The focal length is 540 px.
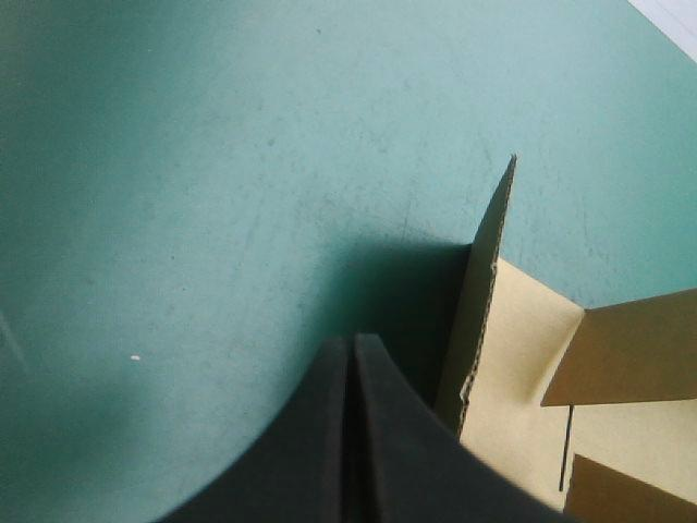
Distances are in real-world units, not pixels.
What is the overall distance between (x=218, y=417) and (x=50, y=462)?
0.068 meters

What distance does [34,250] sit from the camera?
9.01 inches

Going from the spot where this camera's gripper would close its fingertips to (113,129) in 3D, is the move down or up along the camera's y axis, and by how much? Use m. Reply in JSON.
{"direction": "up", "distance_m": 0.082}

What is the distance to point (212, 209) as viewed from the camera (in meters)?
0.272

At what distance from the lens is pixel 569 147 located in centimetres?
44.2

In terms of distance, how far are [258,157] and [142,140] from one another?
0.060 m

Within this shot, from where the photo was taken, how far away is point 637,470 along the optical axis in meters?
0.393

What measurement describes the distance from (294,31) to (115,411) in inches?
8.97

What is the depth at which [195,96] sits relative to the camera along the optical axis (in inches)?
11.09

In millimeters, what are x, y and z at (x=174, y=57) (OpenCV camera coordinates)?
(-88, -92, 281)

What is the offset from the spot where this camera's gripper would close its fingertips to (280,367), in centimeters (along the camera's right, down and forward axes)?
(-3.4, 3.6, 15.3)

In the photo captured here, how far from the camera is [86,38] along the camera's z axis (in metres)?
0.260

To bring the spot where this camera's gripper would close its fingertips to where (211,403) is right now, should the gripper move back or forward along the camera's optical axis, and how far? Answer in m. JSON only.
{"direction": "forward", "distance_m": 0.132}

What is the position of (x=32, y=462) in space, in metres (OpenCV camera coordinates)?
(-0.122, 0.089, 0.213)

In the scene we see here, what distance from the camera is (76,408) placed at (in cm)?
22.4

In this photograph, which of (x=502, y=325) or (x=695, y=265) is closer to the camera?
(x=502, y=325)

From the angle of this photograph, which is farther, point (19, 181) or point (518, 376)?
point (518, 376)

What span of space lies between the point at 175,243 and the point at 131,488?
10.7cm

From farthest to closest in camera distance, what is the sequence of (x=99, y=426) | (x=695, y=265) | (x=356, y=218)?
(x=695, y=265), (x=356, y=218), (x=99, y=426)

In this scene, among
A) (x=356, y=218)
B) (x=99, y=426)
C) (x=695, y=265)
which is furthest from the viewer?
(x=695, y=265)

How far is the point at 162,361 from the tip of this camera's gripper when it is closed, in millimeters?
152

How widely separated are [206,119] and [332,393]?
0.221 metres

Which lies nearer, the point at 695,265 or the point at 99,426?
the point at 99,426

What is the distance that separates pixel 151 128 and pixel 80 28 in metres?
0.056

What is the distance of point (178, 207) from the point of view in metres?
0.263

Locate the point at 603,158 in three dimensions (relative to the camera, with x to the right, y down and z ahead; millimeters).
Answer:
(221, -65, 463)

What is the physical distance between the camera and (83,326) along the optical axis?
23.2cm
